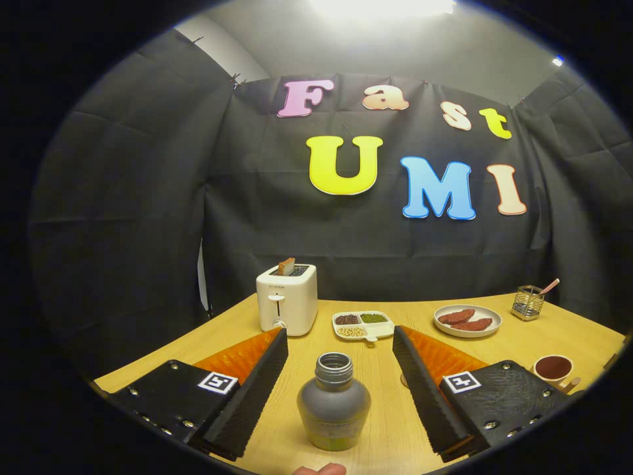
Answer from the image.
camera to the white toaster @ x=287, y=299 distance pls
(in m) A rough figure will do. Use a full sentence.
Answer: From the lens, the white toaster @ x=287, y=299 is about 0.43 m away.
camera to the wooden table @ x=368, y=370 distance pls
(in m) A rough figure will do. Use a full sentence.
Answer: From the lens, the wooden table @ x=368, y=370 is about 0.29 m away.
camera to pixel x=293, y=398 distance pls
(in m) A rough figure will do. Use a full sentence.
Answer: From the lens, pixel x=293, y=398 is about 0.22 m away.
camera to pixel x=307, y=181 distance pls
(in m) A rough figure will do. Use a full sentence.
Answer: From the lens, pixel x=307, y=181 is about 0.77 m away.
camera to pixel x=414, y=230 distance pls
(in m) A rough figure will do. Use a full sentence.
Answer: From the lens, pixel x=414, y=230 is about 0.72 m away.
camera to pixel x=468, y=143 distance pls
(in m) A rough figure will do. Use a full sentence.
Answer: From the lens, pixel x=468, y=143 is about 0.68 m away.
